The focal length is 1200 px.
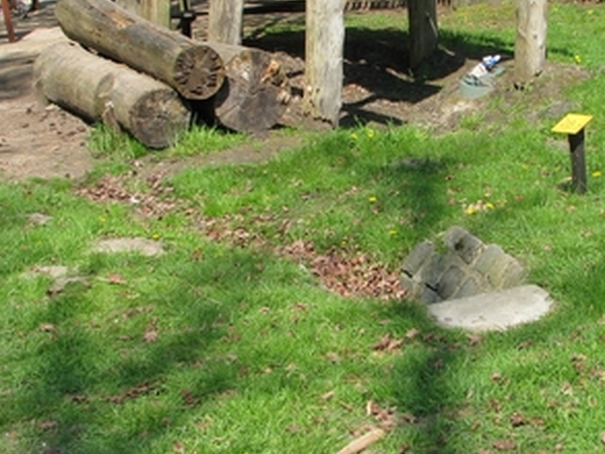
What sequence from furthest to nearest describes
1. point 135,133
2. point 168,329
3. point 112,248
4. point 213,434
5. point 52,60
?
1. point 52,60
2. point 135,133
3. point 112,248
4. point 168,329
5. point 213,434

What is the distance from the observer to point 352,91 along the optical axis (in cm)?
1157

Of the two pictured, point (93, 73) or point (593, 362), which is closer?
point (593, 362)

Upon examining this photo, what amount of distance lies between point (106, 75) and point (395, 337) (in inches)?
202

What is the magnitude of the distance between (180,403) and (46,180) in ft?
13.6

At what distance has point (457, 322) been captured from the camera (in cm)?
563

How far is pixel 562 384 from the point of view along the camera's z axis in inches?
190

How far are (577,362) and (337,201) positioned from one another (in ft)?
9.33

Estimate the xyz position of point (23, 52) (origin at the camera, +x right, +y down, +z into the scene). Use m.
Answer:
(-3.32, -2.09, 14.43)

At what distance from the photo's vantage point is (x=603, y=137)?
814cm

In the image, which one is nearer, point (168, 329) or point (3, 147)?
point (168, 329)

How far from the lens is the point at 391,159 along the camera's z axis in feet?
27.0

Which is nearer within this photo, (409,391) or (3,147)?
(409,391)

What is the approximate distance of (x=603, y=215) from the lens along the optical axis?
21.7 feet

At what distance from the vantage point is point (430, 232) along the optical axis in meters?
6.87

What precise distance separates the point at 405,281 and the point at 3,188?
327 centimetres

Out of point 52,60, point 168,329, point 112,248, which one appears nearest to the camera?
point 168,329

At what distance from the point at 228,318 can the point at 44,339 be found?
0.86 m

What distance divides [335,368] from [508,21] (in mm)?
10165

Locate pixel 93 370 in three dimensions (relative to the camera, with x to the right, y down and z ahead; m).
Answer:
(-0.91, 0.63, 5.34)

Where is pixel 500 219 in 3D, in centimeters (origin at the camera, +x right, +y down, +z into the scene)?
(114, -4, 681)

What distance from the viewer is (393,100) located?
36.6ft

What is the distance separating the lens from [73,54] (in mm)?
10985
